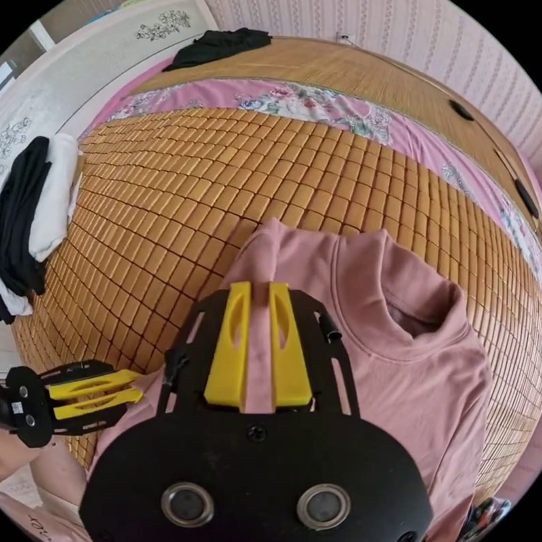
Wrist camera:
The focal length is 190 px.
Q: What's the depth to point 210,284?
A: Roughly 20.4 centimeters.
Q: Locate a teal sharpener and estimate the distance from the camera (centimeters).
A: Not in frame.
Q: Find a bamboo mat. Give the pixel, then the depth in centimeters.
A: 216,175, 25.2 centimeters
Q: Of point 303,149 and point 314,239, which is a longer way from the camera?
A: Point 303,149.
